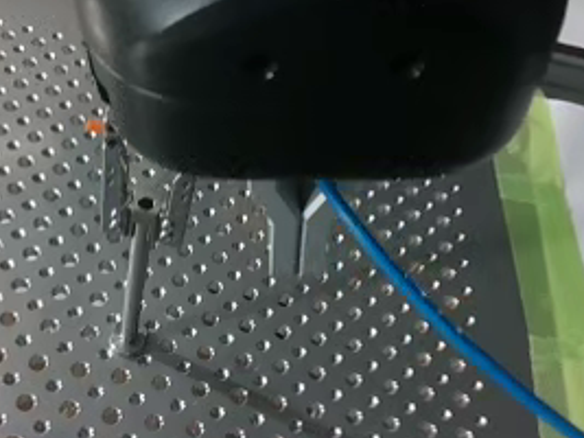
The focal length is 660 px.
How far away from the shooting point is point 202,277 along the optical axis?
36.7cm

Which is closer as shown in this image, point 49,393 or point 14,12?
point 49,393

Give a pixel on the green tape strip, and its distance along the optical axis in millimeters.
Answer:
(561,307), 419 millimeters

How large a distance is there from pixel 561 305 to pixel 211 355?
8.68 inches

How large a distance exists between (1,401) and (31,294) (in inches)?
2.25

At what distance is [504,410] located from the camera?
0.368 metres

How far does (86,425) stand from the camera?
1.003 ft

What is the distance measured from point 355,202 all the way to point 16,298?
0.691 ft

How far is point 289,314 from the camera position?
0.368 meters

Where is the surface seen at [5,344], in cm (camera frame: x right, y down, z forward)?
(-14.0, 6.2, 31.7)

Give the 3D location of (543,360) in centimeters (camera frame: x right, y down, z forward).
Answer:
(14.4, 8.1, 39.2)

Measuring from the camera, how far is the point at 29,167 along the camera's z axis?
0.379 meters

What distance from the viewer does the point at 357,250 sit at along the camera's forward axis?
0.404m

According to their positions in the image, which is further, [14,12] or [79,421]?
[14,12]

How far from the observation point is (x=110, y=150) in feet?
0.691

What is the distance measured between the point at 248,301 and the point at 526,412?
16.2cm

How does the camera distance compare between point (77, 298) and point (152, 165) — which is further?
point (152, 165)

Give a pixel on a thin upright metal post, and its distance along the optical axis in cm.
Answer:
[134,274], 27.5 cm

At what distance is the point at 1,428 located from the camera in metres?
0.295
